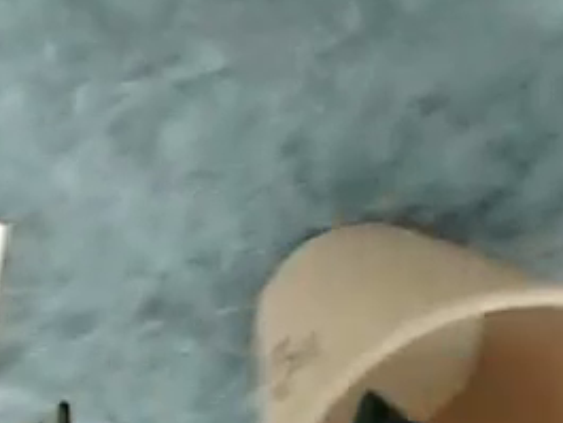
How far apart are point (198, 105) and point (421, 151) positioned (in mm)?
50

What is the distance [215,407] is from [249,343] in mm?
18

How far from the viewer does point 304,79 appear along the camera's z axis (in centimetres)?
21.1

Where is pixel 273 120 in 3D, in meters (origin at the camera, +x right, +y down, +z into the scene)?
(-0.002, -0.020, 0.213)

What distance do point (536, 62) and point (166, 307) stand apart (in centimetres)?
9.5

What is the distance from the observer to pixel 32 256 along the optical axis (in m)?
0.216

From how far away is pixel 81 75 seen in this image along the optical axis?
20.8 centimetres

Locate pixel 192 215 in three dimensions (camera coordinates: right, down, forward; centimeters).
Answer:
(-2.0, 0.1, 21.6)

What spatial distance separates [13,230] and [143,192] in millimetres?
31

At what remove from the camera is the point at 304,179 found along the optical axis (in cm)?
21.6

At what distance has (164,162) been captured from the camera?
213mm

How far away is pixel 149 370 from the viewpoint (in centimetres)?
22.3

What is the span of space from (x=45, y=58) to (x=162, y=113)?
28mm

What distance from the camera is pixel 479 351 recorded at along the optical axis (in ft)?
0.741

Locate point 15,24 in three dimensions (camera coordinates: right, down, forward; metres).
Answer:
(-0.056, -0.040, 0.205)

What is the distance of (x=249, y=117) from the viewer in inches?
8.36

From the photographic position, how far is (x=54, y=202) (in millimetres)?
214
